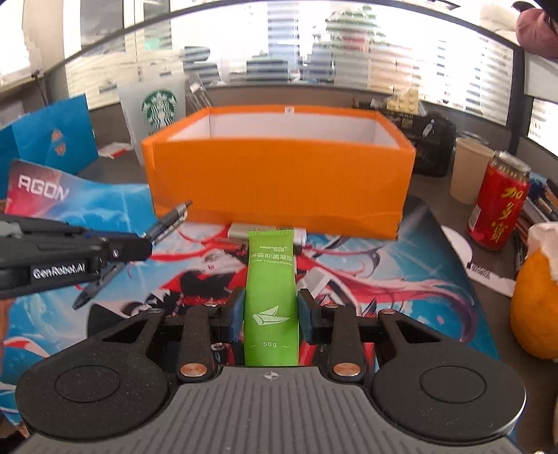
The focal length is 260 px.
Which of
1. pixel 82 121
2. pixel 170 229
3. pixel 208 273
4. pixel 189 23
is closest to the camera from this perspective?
pixel 170 229

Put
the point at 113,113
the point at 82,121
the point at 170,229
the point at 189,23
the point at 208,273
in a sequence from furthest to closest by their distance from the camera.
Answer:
1. the point at 113,113
2. the point at 82,121
3. the point at 189,23
4. the point at 208,273
5. the point at 170,229

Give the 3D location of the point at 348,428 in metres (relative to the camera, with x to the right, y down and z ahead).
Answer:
(0.015, 0.038, 0.038)

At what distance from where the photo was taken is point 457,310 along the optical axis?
0.606ft

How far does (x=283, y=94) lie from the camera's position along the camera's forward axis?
511 millimetres

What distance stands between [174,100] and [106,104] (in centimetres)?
41.3

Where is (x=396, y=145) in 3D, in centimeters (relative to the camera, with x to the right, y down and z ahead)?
(15.0, -10.2, 26.9)

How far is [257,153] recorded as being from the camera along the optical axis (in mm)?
237

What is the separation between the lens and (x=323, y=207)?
25.8cm

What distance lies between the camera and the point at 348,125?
1.257 ft

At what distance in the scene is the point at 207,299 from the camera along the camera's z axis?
0.215m

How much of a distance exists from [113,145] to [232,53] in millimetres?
465

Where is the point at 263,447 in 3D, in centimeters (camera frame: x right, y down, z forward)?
(-0.1, 3.8, 3.4)

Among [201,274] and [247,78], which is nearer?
[201,274]

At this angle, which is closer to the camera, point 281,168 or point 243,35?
point 281,168

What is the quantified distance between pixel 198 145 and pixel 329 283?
0.182 m

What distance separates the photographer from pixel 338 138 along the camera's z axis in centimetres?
40.0

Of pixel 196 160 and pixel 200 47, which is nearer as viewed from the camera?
pixel 196 160

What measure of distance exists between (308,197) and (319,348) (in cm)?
14.3

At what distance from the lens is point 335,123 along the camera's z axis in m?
0.385

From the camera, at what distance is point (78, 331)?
0.580ft

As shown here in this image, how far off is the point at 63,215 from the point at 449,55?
2.680ft

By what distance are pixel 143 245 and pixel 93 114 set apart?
774mm
